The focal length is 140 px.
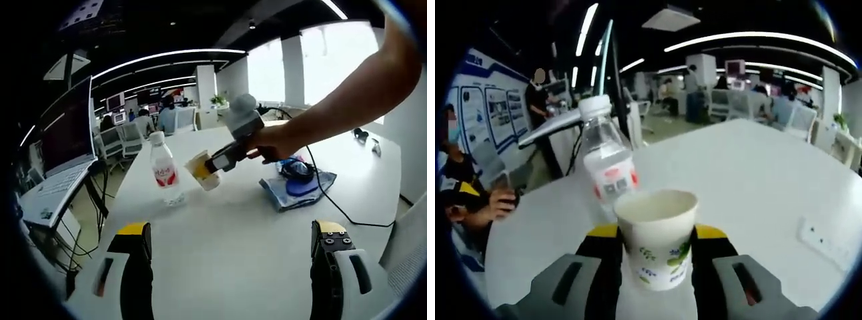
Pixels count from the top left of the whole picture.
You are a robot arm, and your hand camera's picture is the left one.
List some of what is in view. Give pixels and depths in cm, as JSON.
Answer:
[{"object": "white tabletop", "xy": [233, 240], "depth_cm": 23.0}, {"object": "crumpled blue cloth", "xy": [284, 199], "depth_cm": 30.1}]

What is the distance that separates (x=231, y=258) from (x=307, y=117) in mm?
265

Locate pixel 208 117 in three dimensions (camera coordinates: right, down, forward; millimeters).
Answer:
(-455, -1095, 3197)

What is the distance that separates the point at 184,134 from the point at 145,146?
300mm

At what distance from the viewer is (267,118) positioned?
2.60 meters

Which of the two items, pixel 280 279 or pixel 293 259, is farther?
pixel 293 259

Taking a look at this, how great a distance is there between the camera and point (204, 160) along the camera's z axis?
30.6cm

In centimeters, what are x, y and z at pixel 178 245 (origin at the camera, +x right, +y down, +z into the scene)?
(-9.2, 15.2, 21.9)

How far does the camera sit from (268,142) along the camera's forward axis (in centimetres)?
24.5

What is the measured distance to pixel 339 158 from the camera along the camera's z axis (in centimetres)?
48.2

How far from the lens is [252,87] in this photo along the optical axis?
13.559ft

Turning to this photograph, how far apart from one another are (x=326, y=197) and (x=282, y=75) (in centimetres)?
365.2

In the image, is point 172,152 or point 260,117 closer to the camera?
point 260,117

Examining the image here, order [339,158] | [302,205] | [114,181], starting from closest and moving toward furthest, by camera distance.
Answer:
[302,205] < [339,158] < [114,181]

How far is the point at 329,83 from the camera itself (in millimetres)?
1801

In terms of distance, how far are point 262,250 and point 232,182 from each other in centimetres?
22.4

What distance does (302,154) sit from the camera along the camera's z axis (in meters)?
0.53

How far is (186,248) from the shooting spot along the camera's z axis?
0.21 m
